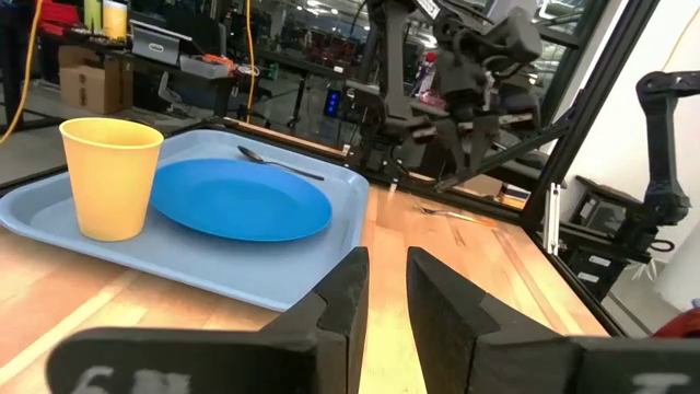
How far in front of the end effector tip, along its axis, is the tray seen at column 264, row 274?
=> Around 0.241 m forward.
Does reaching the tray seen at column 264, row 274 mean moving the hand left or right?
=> Going by the photo, left.
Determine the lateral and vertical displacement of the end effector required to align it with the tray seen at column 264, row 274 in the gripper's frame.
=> You'd move 0.109 m left and 0.153 m down.
